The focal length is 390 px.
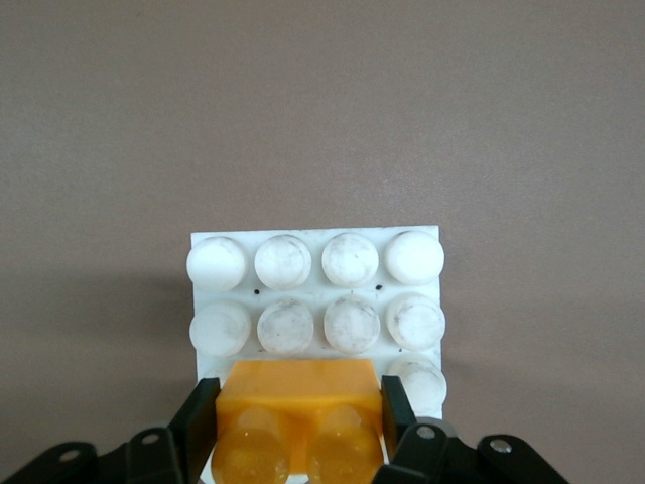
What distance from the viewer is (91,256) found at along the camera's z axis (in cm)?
20.3

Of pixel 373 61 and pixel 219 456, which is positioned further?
pixel 373 61

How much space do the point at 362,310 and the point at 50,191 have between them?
0.172m

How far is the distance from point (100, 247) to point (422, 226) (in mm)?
170

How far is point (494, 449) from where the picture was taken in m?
0.103

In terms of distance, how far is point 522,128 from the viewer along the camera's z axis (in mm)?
207

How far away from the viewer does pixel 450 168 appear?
20.7 cm

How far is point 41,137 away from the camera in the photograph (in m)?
0.200

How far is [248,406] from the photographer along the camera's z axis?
0.139 meters

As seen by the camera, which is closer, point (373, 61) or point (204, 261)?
point (204, 261)

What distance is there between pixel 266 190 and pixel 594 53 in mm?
189

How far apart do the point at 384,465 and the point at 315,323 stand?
0.357ft

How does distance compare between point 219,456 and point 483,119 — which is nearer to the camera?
point 219,456

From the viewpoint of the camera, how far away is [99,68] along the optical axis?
0.200 metres

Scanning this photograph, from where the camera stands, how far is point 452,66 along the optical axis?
0.673 ft

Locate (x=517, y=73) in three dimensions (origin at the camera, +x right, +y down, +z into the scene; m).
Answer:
(0.102, -0.092, 0.206)

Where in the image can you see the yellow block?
(299, 405)

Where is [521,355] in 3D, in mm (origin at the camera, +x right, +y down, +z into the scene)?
(107, 59, 211)
